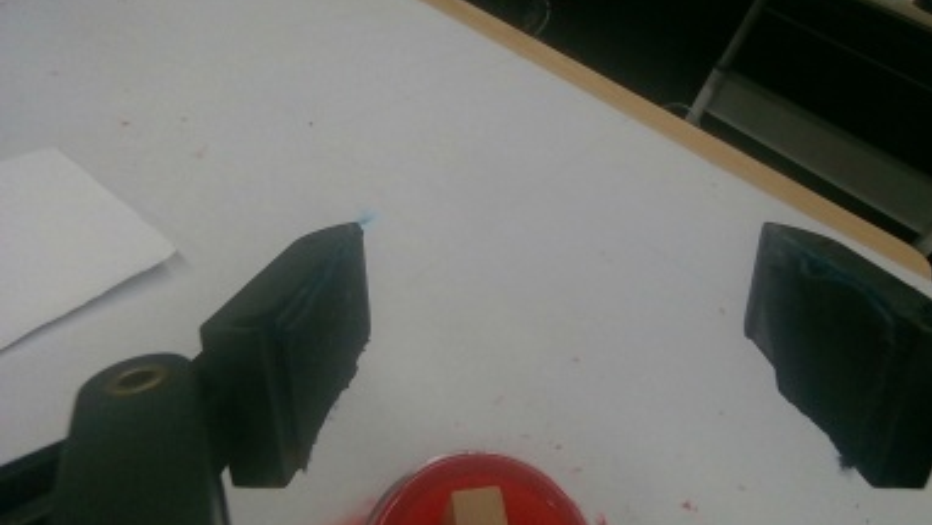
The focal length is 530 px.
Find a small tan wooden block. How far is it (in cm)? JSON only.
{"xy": [484, 509], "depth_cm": 15.1}
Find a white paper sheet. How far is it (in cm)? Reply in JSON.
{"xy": [81, 245], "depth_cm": 21.7}
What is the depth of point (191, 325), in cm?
20.7
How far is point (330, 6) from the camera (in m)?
0.451
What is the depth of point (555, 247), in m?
0.306
